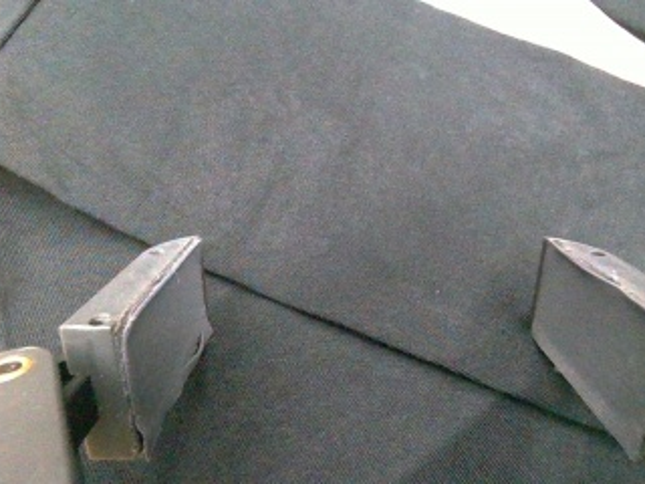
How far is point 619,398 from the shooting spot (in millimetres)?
70

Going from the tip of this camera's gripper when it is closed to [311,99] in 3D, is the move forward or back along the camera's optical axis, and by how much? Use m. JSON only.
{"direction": "forward", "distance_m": 0.024}

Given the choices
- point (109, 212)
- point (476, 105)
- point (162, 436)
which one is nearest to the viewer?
point (162, 436)

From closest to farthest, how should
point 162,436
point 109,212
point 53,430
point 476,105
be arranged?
point 53,430 → point 162,436 → point 109,212 → point 476,105

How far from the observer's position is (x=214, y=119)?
13.3 centimetres

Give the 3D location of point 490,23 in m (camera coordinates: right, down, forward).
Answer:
(0.060, -0.078, 0.155)

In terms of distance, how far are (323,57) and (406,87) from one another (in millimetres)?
30

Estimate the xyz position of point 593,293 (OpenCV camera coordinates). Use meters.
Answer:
(0.047, 0.009, 0.075)

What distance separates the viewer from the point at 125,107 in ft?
0.44

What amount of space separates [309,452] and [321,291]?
32 mm

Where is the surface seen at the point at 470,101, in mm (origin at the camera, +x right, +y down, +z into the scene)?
(46, -44, 135)

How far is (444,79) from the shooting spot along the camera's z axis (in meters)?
0.14

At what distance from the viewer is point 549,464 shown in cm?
8.2

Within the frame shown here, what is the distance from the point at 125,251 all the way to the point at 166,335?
34mm

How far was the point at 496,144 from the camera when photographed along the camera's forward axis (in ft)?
0.42

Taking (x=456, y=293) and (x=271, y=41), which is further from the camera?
(x=271, y=41)

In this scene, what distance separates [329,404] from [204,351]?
0.091 ft

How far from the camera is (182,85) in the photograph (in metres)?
0.14

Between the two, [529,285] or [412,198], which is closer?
[529,285]

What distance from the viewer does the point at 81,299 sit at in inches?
3.70

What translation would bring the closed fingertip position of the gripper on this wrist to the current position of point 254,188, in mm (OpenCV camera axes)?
(-30, -22, 8)

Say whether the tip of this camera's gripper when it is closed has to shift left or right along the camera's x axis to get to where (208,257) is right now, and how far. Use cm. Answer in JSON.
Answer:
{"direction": "left", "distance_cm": 3.8}

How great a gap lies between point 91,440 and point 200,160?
80 mm

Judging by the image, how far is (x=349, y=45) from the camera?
14.8 cm

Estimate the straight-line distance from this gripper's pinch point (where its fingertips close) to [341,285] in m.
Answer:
0.02
